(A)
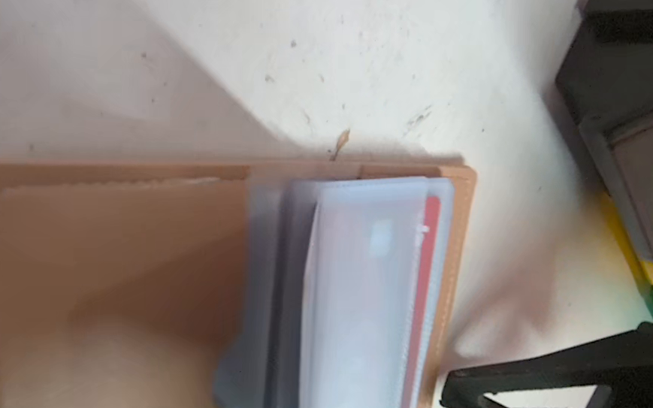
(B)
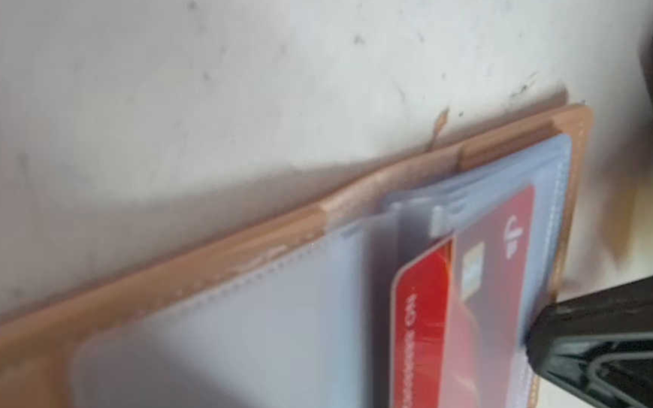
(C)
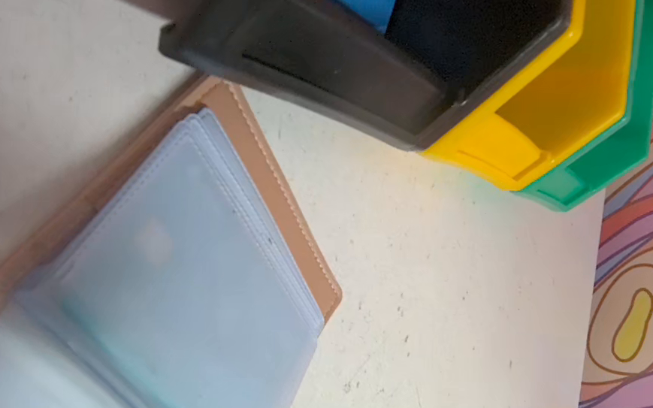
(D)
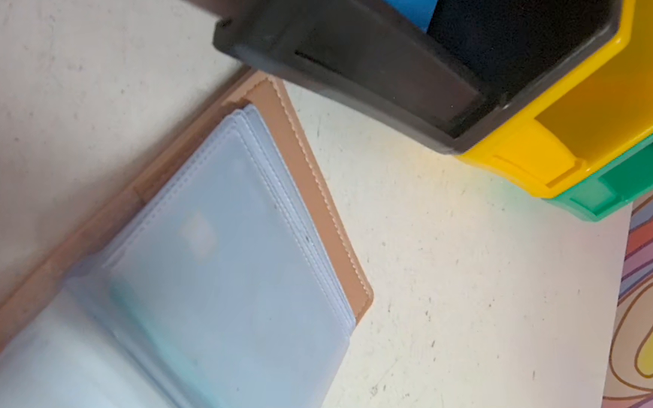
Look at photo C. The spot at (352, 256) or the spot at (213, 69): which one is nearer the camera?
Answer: the spot at (213, 69)
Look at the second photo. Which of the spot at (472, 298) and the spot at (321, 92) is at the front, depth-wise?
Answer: The spot at (321, 92) is nearer the lens.
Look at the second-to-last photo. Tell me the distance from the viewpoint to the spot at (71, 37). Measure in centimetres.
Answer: 11.9 cm from the camera.
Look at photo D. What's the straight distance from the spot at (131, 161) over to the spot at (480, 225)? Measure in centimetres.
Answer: Somewhere around 22.8 cm.
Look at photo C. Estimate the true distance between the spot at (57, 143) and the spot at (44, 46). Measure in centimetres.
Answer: Just about 2.1 cm.
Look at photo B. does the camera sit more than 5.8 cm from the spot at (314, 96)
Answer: Yes.
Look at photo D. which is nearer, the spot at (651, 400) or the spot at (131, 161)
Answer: Should be the spot at (131, 161).
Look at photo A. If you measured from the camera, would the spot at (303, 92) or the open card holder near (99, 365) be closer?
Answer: The open card holder near (99, 365) is closer to the camera.
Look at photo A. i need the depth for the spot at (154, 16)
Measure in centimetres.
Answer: The camera is 10.3 cm from the spot at (154, 16).
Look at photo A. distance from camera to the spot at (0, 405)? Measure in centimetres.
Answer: Somewhere near 9.6 cm.
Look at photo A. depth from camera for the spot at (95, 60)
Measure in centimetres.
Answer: Somewhere near 9.7 cm.
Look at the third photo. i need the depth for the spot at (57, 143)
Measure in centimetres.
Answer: 11.9 cm from the camera.
